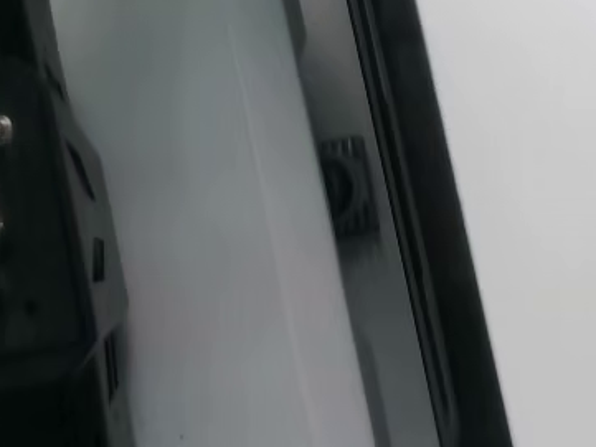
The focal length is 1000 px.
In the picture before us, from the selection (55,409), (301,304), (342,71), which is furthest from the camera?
(342,71)

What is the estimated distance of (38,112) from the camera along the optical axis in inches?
11.32

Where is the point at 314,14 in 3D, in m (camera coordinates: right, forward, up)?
(0.011, 0.663, 0.140)

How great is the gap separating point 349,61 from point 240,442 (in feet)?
0.945

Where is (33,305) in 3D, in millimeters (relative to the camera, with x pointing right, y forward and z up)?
(-73, 283, -23)

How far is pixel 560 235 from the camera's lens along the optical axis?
1.012 feet

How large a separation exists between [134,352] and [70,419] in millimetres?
170

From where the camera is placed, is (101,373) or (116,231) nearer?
(101,373)

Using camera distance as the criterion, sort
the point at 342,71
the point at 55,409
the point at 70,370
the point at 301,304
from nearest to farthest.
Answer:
the point at 70,370 < the point at 55,409 < the point at 301,304 < the point at 342,71

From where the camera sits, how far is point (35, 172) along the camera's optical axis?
284 millimetres

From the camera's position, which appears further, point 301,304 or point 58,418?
point 301,304

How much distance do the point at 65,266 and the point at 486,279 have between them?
128 mm

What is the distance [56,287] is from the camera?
0.283 m

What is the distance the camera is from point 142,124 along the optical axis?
0.507 m

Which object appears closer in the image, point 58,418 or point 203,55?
point 58,418

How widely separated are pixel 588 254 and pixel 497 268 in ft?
0.091

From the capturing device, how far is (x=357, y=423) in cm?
50.0

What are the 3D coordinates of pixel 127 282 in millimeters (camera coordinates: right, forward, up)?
(-86, 513, -30)

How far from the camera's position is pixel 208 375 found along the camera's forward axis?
0.502 meters

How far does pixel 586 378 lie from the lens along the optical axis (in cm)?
30.9

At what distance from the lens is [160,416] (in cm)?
51.1

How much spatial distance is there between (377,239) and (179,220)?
7.98 inches

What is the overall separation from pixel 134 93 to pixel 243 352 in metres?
0.140
